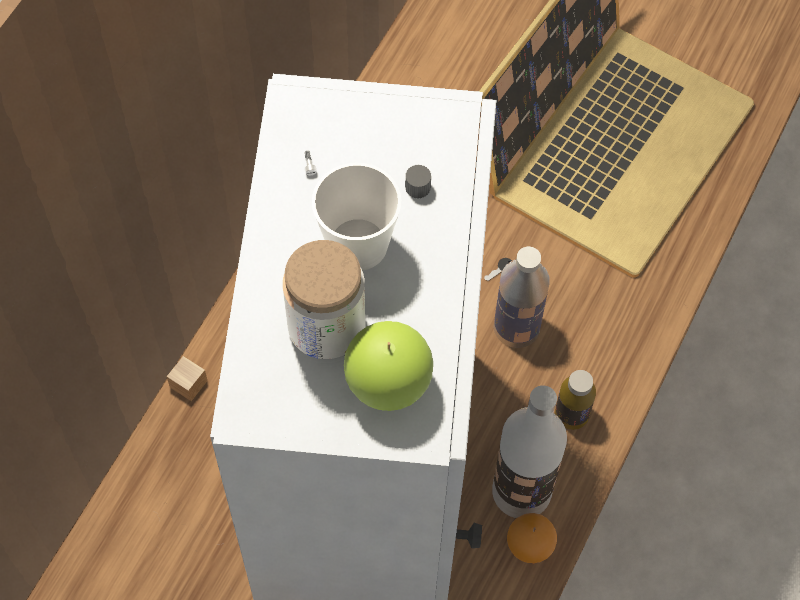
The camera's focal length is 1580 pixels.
> From this vantage point, how far off is the cup located at (358, 209)? Reply in plain English.
Roughly 1.49 meters from the viewpoint.
> Let me check the distance from the cap located at (418, 181) to the cup located at (358, 209). Reply in plain English.
Close to 0.06 meters.
> Quick one: depth of the surface at (798, 475)? Reply in plain English.
The camera is 2.90 meters from the surface at (798, 475).
> Can you tell if the bottle located at (529, 456) is closer to the camera than the laptop located at (603, 132)? Write 1 for yes and 0 for no.
1
